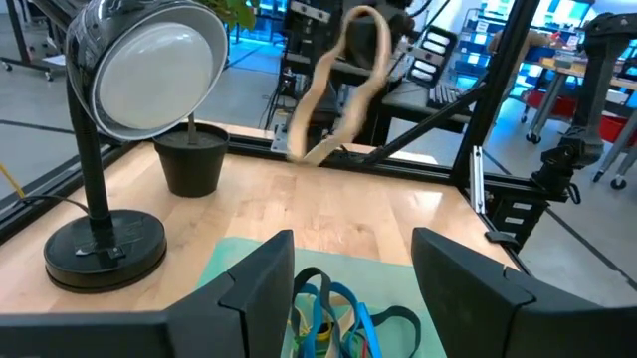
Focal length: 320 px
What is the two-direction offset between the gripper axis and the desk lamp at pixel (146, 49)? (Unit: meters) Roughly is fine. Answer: 0.13 m left, 0.07 m up
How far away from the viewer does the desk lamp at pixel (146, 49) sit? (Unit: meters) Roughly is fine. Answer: 0.22 m
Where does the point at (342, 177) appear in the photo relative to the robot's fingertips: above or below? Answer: above
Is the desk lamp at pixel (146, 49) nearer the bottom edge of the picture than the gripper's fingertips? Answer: no
